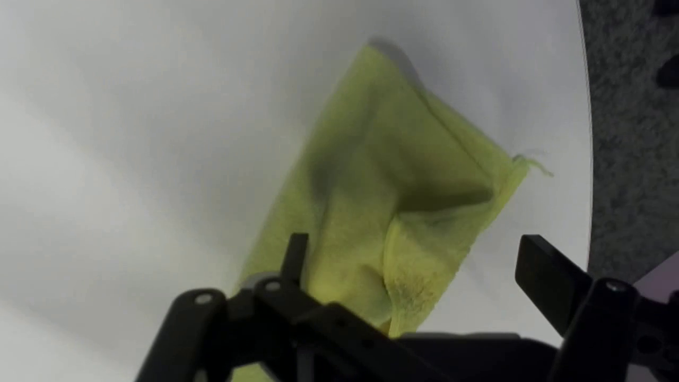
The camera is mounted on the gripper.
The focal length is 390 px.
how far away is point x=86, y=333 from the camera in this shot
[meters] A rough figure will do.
0.22 m
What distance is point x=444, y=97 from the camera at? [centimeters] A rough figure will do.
21 cm
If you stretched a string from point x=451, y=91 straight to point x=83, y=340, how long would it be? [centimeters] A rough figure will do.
25 cm
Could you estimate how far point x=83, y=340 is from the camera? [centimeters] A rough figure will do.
22 cm
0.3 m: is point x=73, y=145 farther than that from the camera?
nope
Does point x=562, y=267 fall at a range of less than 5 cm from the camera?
nope
